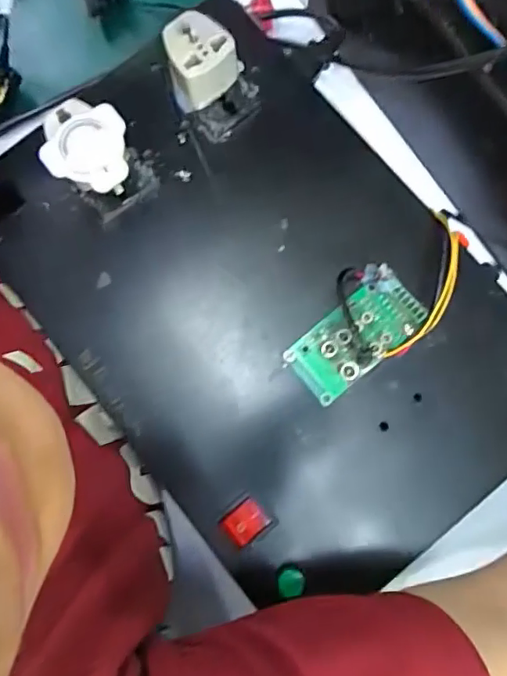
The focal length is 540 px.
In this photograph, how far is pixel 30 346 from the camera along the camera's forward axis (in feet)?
0.981

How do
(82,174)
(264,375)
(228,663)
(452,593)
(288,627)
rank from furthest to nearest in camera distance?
(264,375)
(82,174)
(452,593)
(288,627)
(228,663)

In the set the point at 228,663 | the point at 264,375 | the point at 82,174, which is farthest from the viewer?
the point at 264,375

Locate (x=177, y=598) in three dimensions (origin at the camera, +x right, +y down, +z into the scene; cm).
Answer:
(-4.4, 15.1, 31.0)

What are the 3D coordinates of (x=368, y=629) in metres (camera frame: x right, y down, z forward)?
(0.048, 0.123, 0.226)

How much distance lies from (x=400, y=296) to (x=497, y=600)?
15.8 centimetres

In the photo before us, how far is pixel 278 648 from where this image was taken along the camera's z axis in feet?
0.701

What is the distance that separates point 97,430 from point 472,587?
0.217 m

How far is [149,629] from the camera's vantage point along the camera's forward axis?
225 millimetres

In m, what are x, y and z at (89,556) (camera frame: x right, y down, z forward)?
(-0.071, 0.095, 0.232)

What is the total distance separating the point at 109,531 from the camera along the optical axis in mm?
258

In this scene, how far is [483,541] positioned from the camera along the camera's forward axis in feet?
1.114

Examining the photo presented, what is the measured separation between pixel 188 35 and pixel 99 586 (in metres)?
0.293

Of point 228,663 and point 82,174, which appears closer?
point 228,663

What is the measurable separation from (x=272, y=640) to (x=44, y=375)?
0.179 m

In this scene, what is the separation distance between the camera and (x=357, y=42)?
367mm

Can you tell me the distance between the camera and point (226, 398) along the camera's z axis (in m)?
0.554

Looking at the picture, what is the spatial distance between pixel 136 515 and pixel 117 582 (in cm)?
5.6

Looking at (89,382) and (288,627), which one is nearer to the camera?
(288,627)

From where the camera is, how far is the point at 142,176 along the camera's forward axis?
0.330m

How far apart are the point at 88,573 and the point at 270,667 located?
8.2 cm

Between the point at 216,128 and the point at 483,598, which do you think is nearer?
the point at 483,598

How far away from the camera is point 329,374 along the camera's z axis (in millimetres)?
307
